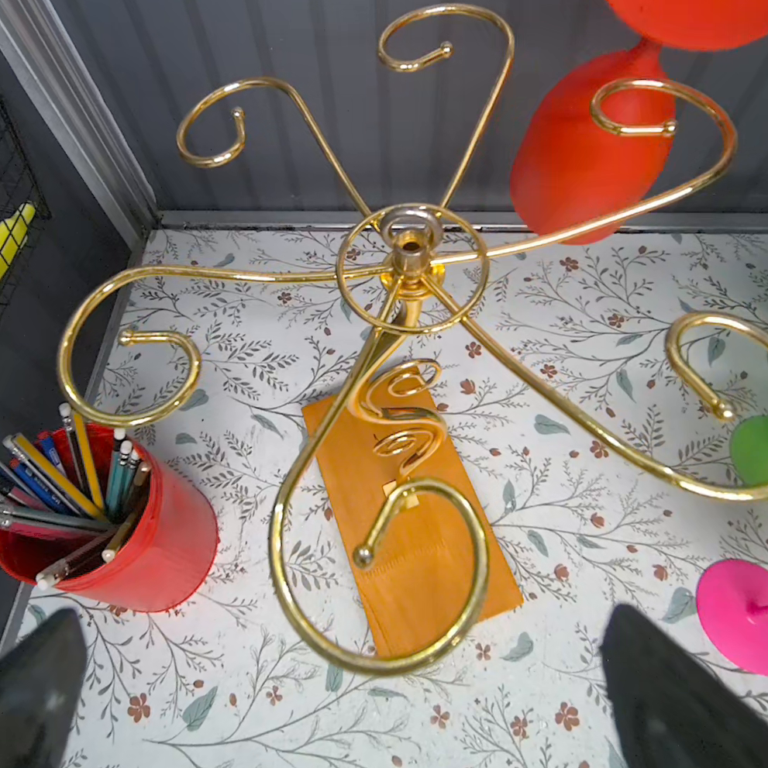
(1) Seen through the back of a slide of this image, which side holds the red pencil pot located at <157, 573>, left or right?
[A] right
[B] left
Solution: [A] right
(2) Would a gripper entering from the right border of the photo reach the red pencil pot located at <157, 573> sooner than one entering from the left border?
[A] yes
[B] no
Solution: [B] no
